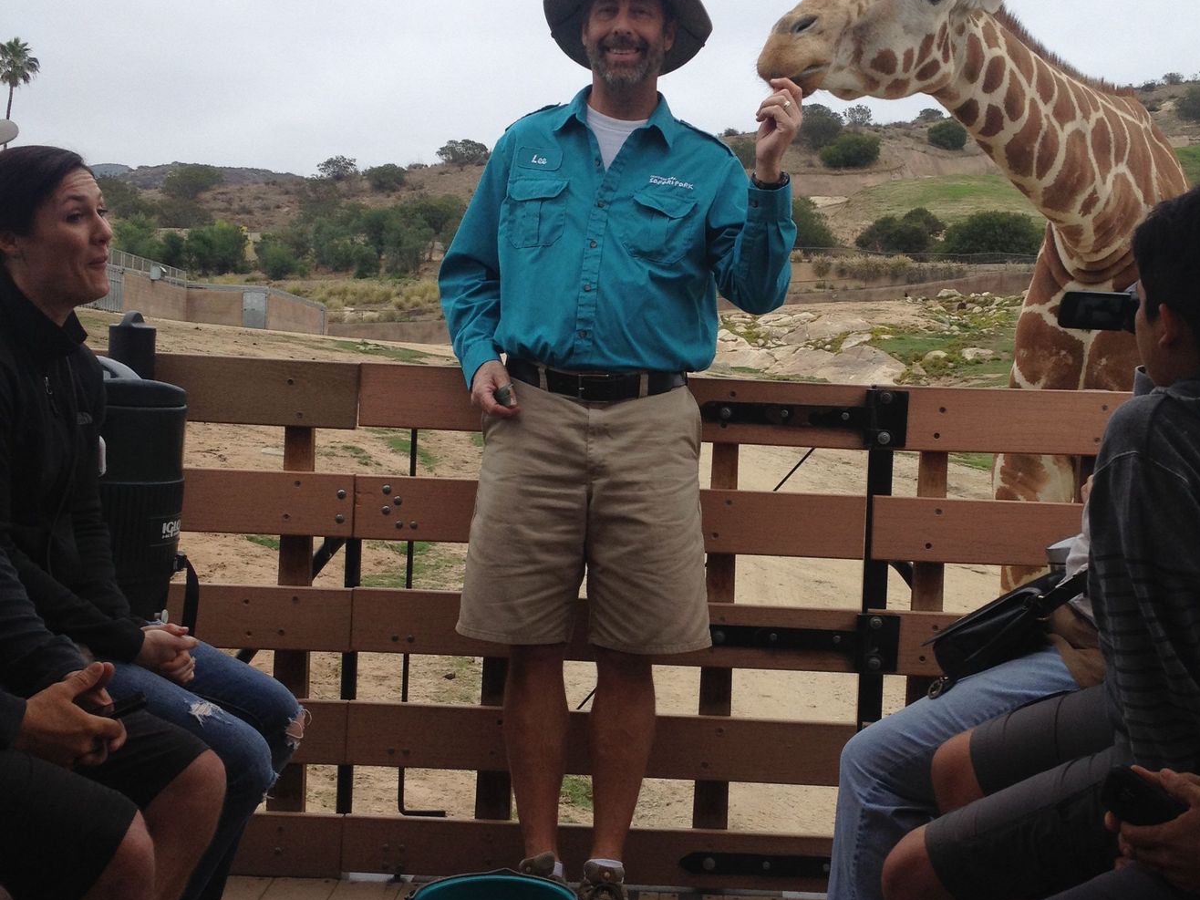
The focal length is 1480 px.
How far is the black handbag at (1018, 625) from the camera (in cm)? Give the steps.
Opposite edges: (937, 665), (1086, 588)
Actual size: about 27.7 cm
Size in pixels = sqrt((1086 - 937)^2 + (665 - 588)^2) = 168 px
Distance from the camera = focal length * actual size / size in pixels = 1480 * 27.7 / 168 = 244.0 cm
